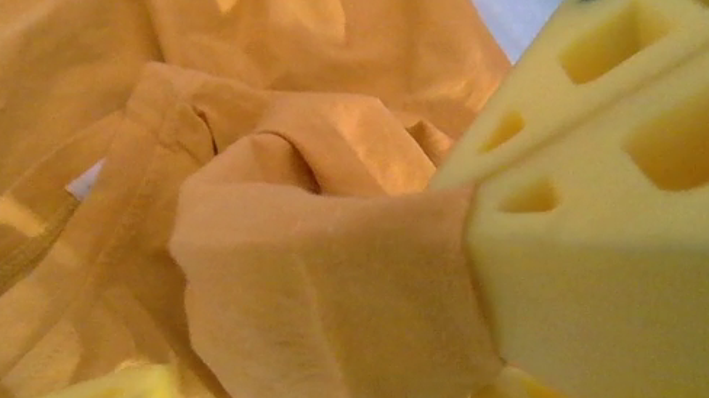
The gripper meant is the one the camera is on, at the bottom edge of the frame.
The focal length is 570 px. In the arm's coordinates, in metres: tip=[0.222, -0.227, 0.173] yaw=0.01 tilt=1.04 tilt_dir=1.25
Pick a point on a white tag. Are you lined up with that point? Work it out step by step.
White tag: at (83, 183)
Going straight down, the gripper lands at: (320, 395)
Offset right in the picture: about -0.035 m
Offset up in the picture: about 0.089 m
Picture right, in the arm's axes = (cos(yaw), sin(yaw)) = (cos(0.01), sin(0.01)) = (1.000, 0.010)
Picture up, in the arm's axes = (-sin(yaw), cos(yaw)) = (-0.010, 1.000)
Move = offset right * picture right + offset up * picture up = -0.035 * (1.000, 0.010) + 0.089 * (-0.010, 1.000) = (-0.036, 0.089) m
Target = tip + move = (0.222, -0.227) + (-0.036, 0.089) = (0.186, -0.138) m
Length of the move = sqrt((-0.036)^2 + 0.089^2) = 0.096 m
Lined up (within 0.02 m)? 0.096 >= 0.02, so no
